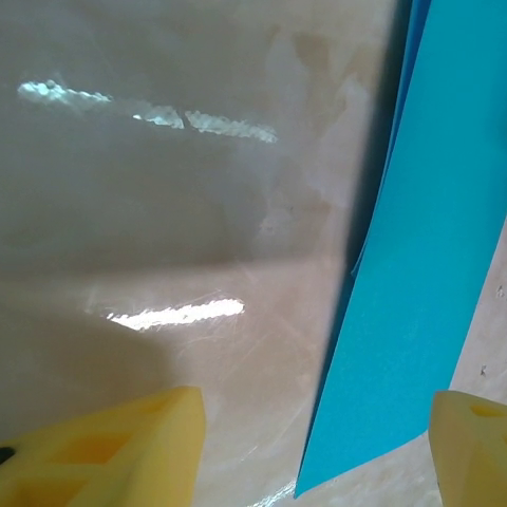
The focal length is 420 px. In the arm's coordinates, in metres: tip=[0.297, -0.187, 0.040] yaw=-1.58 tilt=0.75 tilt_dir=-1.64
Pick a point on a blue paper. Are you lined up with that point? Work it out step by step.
Blue paper: at (486, 55)
Where the gripper would land if lowered straight down: (250, 351)
Gap right in the image ≈ 0.091 m
Gap up in the image ≈ 0.069 m
Image right, in the arm's axes = (cos(yaw), sin(yaw)) = (cos(-1.58), sin(-1.58)) = (-0.009, -1.000)
Image up, in the arm's axes = (-sin(yaw), cos(yaw)) = (1.000, -0.009)
Move = gap right × image right + gap up × image up = 0.091 × (-0.009, -1.000) + 0.069 × (1.000, -0.009) = (0.068, -0.092) m
Target = tip + move = (0.297, -0.187) + (0.068, -0.092) = (0.365, -0.279) m
Distance to move = √(0.068² + (-0.092)²) = 0.114 m
Lined up (within 0.02 m)? 0.114 ≥ 0.02, so no
